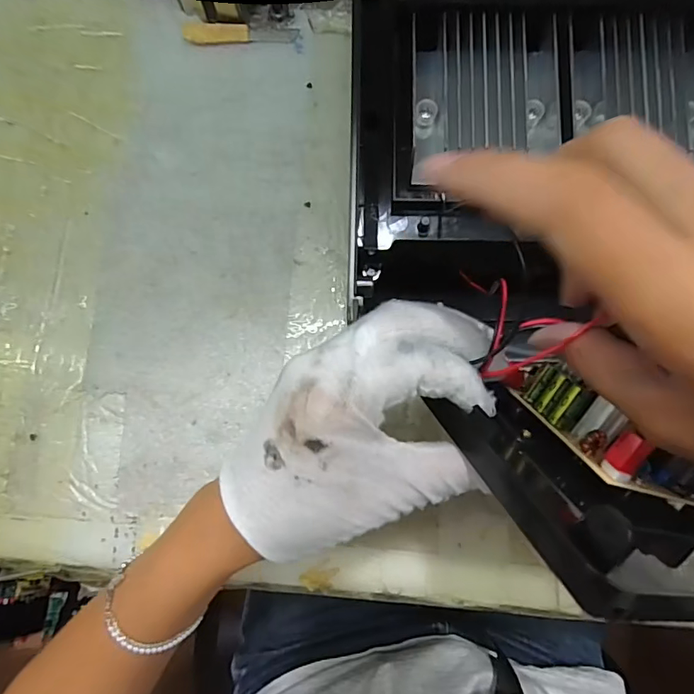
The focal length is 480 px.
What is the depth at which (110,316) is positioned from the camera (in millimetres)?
328

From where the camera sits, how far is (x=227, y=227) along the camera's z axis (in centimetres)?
33.7

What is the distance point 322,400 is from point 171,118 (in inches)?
11.22

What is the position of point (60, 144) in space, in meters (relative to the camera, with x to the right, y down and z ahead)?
(-0.209, -0.147, 0.348)

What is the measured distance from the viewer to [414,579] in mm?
301

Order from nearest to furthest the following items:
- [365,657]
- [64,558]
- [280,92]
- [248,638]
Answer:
1. [64,558]
2. [280,92]
3. [365,657]
4. [248,638]

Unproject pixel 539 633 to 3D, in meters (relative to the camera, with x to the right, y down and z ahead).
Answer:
(0.185, 0.275, 0.458)

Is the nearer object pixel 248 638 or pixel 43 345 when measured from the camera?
pixel 43 345

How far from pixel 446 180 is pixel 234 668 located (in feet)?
1.72

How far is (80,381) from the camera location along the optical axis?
323 millimetres

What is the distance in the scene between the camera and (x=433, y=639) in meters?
0.42

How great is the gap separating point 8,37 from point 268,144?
0.22 metres

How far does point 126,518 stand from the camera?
0.31 metres

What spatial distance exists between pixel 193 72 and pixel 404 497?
13.23 inches

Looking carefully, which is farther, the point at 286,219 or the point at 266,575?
the point at 286,219

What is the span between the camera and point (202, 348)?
32.2 centimetres

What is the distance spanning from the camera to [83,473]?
0.31 m

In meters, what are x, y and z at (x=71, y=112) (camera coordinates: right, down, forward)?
(-0.203, -0.172, 0.352)

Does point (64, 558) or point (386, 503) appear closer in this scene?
point (386, 503)

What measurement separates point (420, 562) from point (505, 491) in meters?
0.15

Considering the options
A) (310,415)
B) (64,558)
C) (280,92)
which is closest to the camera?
(310,415)

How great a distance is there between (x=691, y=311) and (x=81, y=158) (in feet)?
1.26

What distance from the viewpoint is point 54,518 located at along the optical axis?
0.31m
